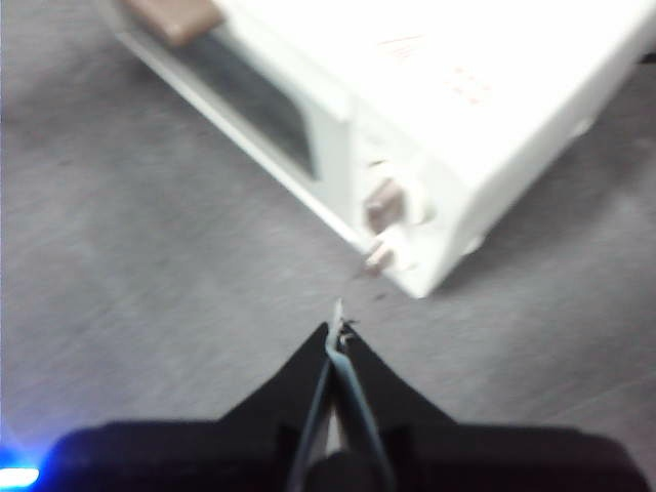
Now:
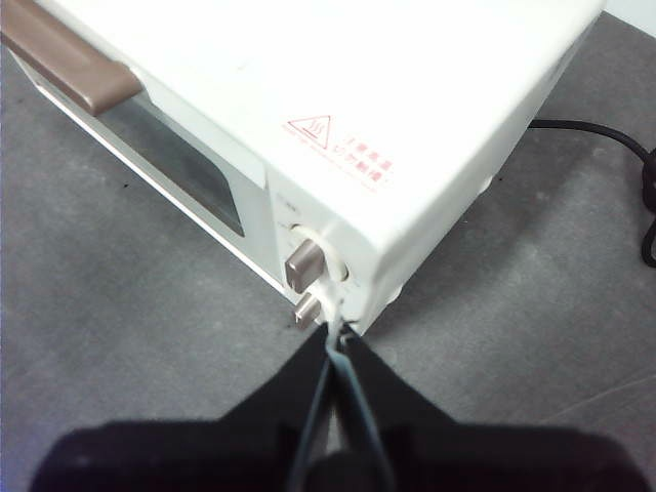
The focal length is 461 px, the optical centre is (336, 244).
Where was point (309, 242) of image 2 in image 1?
[390, 181]
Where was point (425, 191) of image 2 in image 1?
[528, 119]
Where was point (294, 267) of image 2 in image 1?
[378, 204]
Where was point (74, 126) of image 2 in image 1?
[150, 75]
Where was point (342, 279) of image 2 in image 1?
[424, 221]
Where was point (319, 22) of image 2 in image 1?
out of view
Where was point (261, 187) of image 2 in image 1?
[342, 121]
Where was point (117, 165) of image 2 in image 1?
[191, 113]
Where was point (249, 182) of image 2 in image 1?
[329, 117]
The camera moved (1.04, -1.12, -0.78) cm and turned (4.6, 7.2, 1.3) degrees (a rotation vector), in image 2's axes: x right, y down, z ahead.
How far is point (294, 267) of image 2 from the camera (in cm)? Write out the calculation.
Same point in image 1: (378, 204)
Lens distortion: small
Corrected for the turn = (378, 204) rotated by (-4.6, -7.2, -1.3) degrees = (319, 241)
Parallax in y = 241 - 267 = -26 px
Pixels from centre = 241 - 244 = -3 px
Depth = (focal length × move down - pixels from centre × move ahead) / parallax = (461 × (-1.12) - (-3) × (-0.78)) / (-26) = (-516.32 - 2.34) / (-26) = -518.66 / (-26) = 19.9 cm
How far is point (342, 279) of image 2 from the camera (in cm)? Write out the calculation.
Same point in image 1: (424, 221)
Lens distortion: small
Corrected for the turn = (424, 221) rotated by (-4.6, -7.2, -1.3) degrees = (365, 257)
Parallax in x = 365 - 342 = 23 px
Pixels from centre = 365 - 336 = 29 px
Depth = (focal length × move right - pixels from centre × move ahead) / parallax = (461 × 1.04 - 29 × (-0.78)) / 23 = (479.44 - (-22.62)) / 23 = 502.06 / 23 = 21.8 cm
